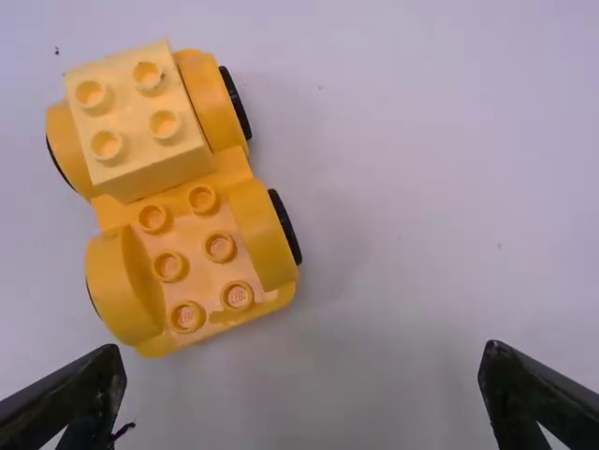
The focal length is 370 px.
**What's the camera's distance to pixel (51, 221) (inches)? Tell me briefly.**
The depth of pixel (51, 221) is 5.3 inches.

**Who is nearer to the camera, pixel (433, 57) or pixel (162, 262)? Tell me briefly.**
Weighing pixel (433, 57) against pixel (162, 262) for camera distance, the nearer is pixel (162, 262).

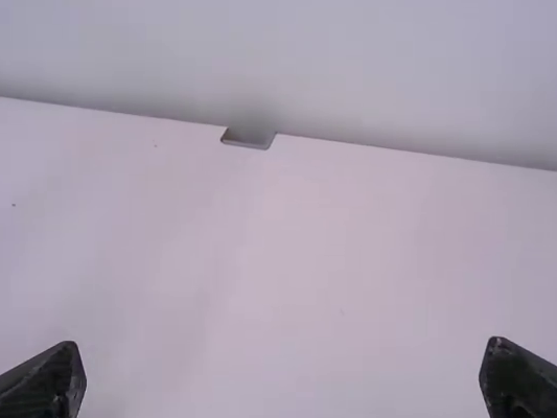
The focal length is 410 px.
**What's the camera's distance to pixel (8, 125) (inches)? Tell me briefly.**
The depth of pixel (8, 125) is 22.8 inches.

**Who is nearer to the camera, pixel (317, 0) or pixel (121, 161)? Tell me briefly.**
Weighing pixel (317, 0) against pixel (121, 161) for camera distance, the nearer is pixel (317, 0).

